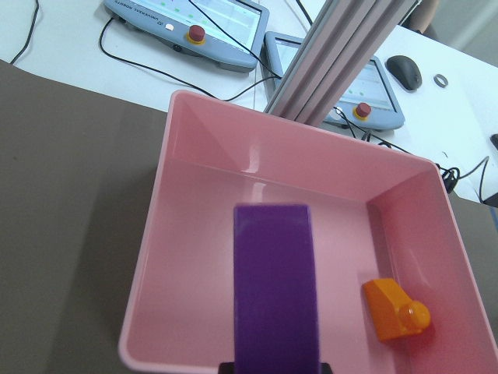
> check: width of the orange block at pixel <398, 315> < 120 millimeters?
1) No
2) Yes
2)
